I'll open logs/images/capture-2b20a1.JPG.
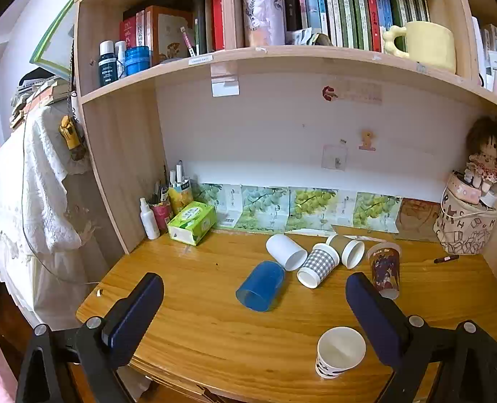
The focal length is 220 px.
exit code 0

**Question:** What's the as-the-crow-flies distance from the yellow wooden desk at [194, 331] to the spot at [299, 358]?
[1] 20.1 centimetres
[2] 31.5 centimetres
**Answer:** 1

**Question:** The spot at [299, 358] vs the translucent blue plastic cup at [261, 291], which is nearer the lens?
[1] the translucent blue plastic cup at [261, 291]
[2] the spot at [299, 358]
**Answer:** 2

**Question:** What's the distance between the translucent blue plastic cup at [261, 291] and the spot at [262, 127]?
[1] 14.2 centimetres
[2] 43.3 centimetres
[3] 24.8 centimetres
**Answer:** 2

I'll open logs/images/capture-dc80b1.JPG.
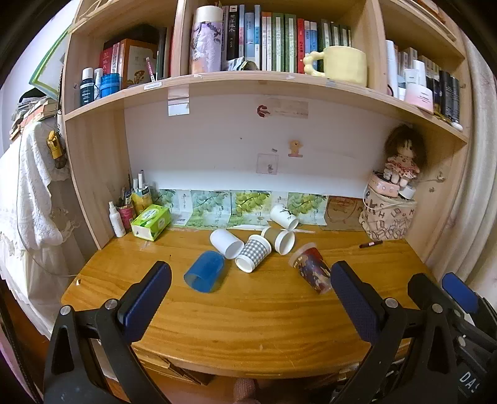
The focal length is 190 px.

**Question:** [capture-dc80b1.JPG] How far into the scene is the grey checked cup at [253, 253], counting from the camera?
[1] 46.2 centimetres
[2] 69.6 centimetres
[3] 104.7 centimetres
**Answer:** 1

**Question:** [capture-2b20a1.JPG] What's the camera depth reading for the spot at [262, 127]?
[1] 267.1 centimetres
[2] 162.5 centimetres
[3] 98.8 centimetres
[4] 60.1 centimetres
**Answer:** 4

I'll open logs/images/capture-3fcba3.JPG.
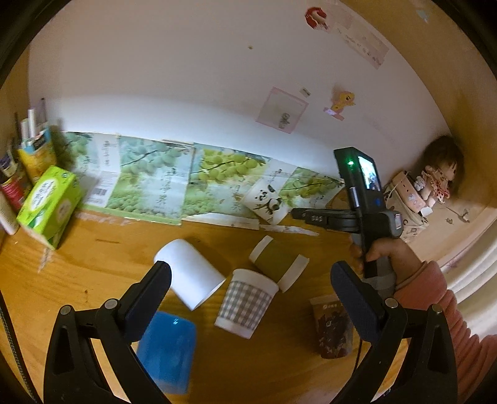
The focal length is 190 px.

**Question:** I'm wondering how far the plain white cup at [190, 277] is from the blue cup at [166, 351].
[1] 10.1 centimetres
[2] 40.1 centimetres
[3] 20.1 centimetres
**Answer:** 1

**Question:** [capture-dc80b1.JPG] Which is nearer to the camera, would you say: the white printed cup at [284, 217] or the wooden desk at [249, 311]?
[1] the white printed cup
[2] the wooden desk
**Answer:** 2

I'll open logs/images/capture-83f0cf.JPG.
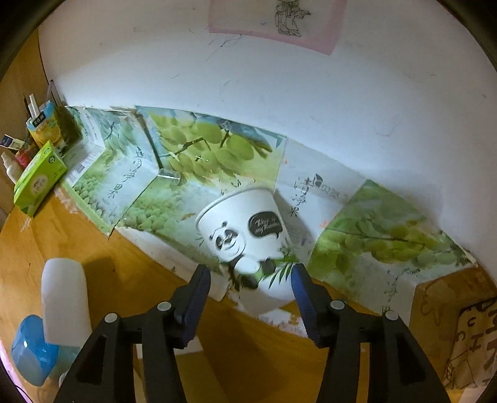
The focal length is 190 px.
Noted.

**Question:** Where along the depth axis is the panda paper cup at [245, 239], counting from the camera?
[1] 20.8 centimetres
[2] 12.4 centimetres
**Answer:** 2

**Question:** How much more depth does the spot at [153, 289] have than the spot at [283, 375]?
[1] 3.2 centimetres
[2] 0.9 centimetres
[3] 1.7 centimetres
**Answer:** 1

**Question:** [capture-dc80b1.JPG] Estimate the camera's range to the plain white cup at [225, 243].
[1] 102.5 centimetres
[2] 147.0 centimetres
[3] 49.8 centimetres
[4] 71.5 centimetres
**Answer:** 3

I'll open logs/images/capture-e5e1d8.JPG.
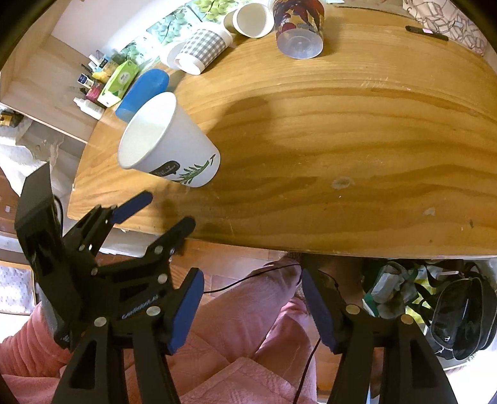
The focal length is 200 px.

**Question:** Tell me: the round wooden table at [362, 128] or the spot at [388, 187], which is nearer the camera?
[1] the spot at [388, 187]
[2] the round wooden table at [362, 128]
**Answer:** 1

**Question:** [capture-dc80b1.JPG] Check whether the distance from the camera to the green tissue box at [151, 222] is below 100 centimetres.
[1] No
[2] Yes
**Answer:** 2

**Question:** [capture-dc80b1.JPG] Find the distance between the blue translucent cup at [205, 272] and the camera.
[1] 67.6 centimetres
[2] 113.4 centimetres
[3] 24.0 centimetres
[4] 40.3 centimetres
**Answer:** 4

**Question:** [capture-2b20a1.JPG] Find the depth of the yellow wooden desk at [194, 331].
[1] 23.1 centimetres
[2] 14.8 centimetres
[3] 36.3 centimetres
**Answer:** 3

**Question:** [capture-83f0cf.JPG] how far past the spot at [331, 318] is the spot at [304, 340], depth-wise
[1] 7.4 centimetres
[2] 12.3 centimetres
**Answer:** 1

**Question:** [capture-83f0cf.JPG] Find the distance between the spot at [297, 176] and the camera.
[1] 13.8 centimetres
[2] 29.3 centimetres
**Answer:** 1

